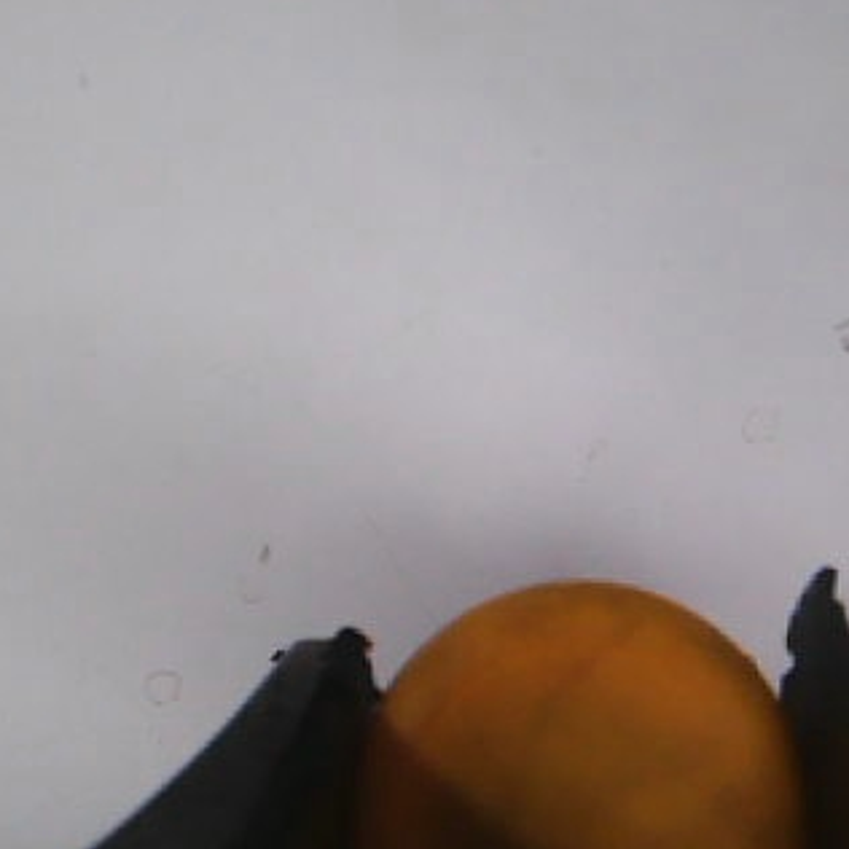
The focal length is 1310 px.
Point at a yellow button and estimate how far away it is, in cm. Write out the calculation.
Position in the image: (581, 823)
Opposite edges: (361, 827), (799, 827)
Apparent size = 799 - 361 = 438 px
Real size ≈ 3.7 cm
Depth = focal length · real size / apparent size = 1310 · 3.7 / 438 = 11.1 cm
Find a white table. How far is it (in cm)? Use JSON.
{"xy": [519, 165], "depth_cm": 22.3}
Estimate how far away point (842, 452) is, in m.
0.220
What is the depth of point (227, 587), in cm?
21.2
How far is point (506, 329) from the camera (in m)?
0.220
